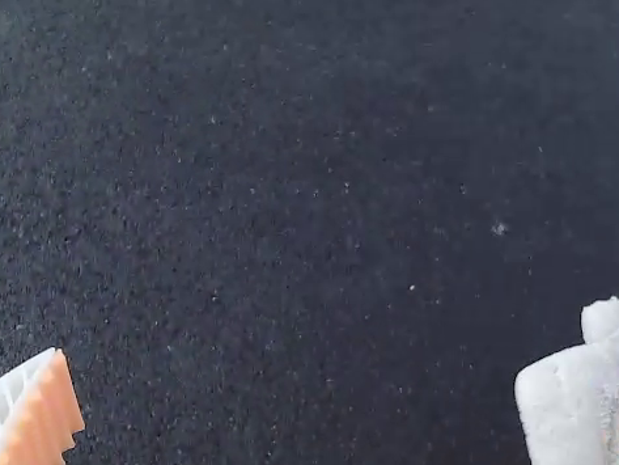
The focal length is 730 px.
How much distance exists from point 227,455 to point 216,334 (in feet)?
0.113

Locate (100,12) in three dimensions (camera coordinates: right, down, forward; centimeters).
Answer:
(-7.9, -8.2, 24.5)

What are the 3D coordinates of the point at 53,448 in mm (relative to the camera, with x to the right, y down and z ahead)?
(-45, 36, 111)

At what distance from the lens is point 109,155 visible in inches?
8.71

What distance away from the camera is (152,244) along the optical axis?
211 millimetres

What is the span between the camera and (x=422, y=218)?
0.221m

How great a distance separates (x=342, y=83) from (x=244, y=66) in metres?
0.034

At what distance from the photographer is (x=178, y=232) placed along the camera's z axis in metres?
0.213

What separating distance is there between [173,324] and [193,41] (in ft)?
0.331

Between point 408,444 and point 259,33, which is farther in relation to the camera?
point 259,33

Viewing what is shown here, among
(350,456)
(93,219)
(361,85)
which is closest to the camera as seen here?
(350,456)

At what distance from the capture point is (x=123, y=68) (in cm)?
23.5

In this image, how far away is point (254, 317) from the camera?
20.4 cm

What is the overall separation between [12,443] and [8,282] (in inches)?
4.56

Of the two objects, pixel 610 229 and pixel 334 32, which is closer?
pixel 610 229

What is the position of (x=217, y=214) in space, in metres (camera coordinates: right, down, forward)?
(-0.028, -0.006, 0.216)

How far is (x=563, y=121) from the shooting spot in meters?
0.242

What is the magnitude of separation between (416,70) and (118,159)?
106 mm

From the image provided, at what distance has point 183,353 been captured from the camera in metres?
0.198

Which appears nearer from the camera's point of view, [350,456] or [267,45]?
[350,456]

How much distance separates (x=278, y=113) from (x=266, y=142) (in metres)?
0.012

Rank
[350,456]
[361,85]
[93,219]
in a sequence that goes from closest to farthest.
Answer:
1. [350,456]
2. [93,219]
3. [361,85]

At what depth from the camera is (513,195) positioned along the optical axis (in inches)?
8.95
